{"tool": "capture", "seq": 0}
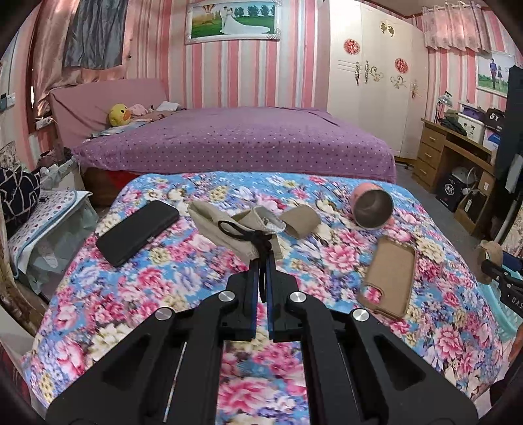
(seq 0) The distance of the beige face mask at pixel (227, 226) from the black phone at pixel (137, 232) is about 23.6 centimetres.
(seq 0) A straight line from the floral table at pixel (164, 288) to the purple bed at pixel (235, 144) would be 83.0 centimetres long.
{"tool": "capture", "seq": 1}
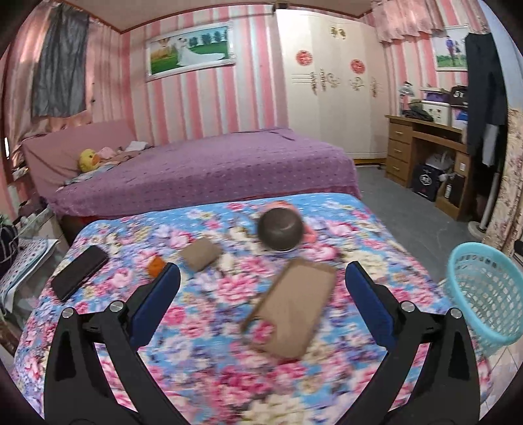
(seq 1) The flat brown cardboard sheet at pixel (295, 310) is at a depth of 21.4 centimetres.
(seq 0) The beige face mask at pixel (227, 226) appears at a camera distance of 12.5 centimetres.
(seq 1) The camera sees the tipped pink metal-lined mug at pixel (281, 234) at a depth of 31.7 centimetres.
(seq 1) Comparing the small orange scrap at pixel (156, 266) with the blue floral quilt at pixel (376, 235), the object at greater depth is the blue floral quilt.
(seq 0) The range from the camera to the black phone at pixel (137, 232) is 27.9 centimetres.
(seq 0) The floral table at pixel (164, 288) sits 21.8 centimetres from the camera.
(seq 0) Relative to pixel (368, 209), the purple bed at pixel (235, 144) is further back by 61.9 centimetres.
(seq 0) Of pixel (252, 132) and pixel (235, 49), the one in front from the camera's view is pixel (252, 132).
